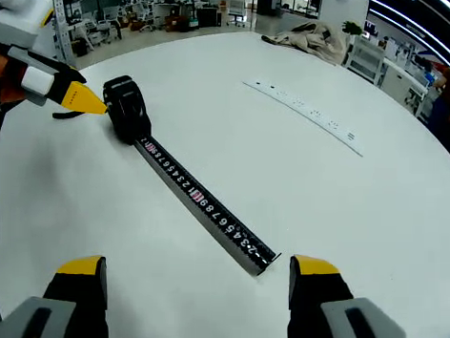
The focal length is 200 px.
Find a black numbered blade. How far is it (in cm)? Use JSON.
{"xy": [254, 255], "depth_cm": 16.6}
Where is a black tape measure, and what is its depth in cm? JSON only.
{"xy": [124, 100], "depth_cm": 24.3}
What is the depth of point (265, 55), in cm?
59.0
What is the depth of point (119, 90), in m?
0.24
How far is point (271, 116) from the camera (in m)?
0.33
